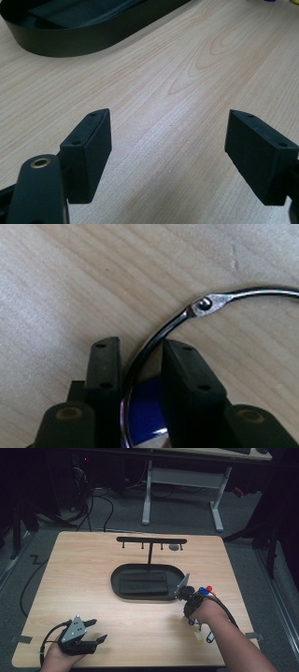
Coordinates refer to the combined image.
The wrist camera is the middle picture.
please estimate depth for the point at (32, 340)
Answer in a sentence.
The depth of the point at (32, 340) is 104 millimetres.
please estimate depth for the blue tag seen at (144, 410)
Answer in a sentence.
The depth of the blue tag seen at (144, 410) is 100 millimetres.
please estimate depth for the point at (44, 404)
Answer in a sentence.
The depth of the point at (44, 404) is 111 millimetres.
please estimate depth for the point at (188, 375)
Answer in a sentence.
The depth of the point at (188, 375) is 77 millimetres.
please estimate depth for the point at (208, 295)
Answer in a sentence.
The depth of the point at (208, 295) is 106 millimetres.
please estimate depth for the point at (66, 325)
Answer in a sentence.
The depth of the point at (66, 325) is 104 millimetres.
